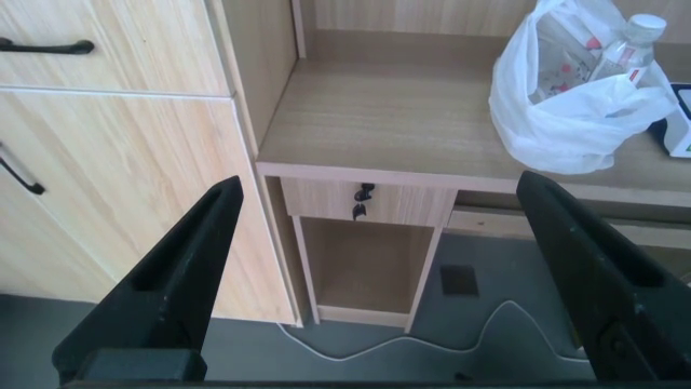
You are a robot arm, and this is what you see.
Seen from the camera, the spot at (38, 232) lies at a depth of 66.9 centimeters.
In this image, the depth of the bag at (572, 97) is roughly 41.5 centimeters.
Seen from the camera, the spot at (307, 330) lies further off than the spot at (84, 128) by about 46.6 centimeters.
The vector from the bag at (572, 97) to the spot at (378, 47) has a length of 38.6 centimeters.
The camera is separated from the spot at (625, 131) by 44.0 centimeters.
